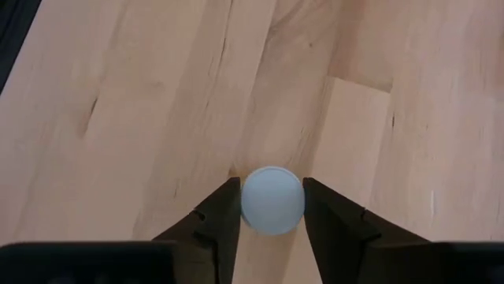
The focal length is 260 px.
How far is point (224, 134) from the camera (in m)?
0.164
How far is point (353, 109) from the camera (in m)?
0.171
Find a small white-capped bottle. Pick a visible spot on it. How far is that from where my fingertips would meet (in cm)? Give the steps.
Where the fingertips would meet: at (276, 187), depth: about 10.9 cm
Small white-capped bottle: at (271, 199), depth: about 9.7 cm
Ahead = object depth - fingertip depth = 9.7 - 10.9 = -1.2 cm
Right of the fingertips: about -0.3 cm
Down from the fingertips: about 0.3 cm
Total distance = sqrt(ahead^2 + right^2 + down^2) = sqrt((-1.2)^2 + (-0.3)^2 + 0.3^2) = 1.3 cm
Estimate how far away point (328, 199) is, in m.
0.083
